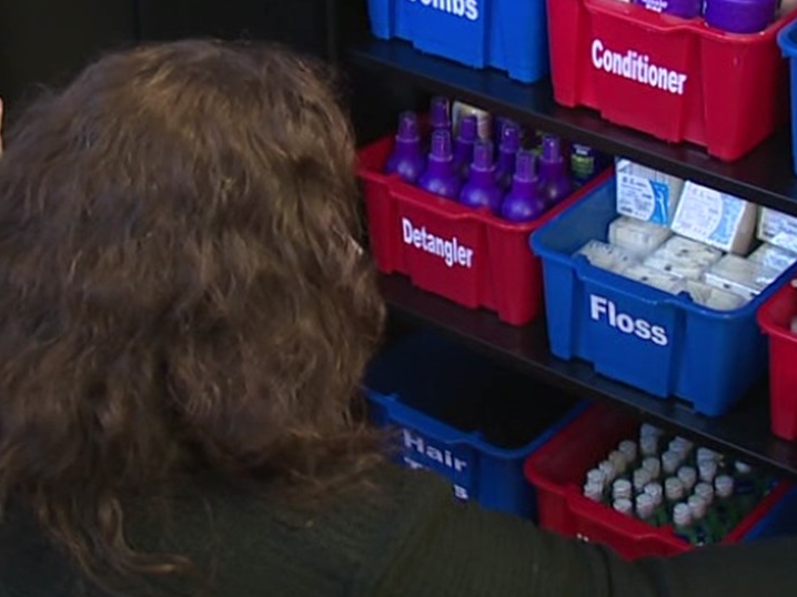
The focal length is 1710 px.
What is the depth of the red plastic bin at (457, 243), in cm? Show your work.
Opposite edges: (359, 149), (576, 201)
True size ≈ 30.9 cm
Apparent size = sqrt((576 - 359)^2 + (201 - 149)^2) = 223 px
Distance from the camera = focal length * true size / apparent size = 1710 * 30.9 / 223 = 236.9 cm
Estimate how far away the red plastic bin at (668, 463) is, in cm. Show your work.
Opposite edges: (536, 449), (744, 536)
True size ≈ 31.7 cm
Apparent size = sqrt((744 - 536)^2 + (536 - 449)^2) = 225 px
Distance from the camera = focal length * true size / apparent size = 1710 * 31.7 / 225 = 240.9 cm
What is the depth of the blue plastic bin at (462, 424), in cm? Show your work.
Opposite edges: (372, 363), (548, 440)
True size ≈ 29.0 cm
Apparent size = sqrt((548 - 372)^2 + (440 - 363)^2) = 192 px
Distance from the camera = focal length * true size / apparent size = 1710 * 29.0 / 192 = 258.3 cm
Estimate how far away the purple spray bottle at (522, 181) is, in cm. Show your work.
Opposite edges: (534, 152), (511, 222)
True size ≈ 9.9 cm
Apparent size = sqrt((534 - 511)^2 + (222 - 152)^2) = 74 px
Distance from the camera = focal length * true size / apparent size = 1710 * 9.9 / 74 = 228.8 cm
